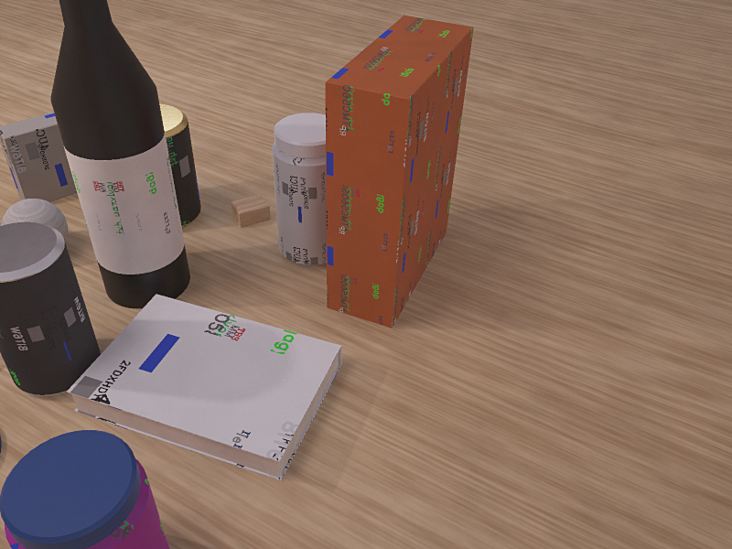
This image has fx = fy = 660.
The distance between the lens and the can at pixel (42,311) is 45.8 cm.
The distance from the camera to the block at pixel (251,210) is 68.0 cm.
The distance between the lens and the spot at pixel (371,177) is 49.2 cm.
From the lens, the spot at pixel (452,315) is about 59.5 cm away.
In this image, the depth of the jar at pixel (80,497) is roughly 32.8 cm.
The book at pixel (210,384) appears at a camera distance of 49.4 cm.
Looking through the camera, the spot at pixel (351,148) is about 48.4 cm away.
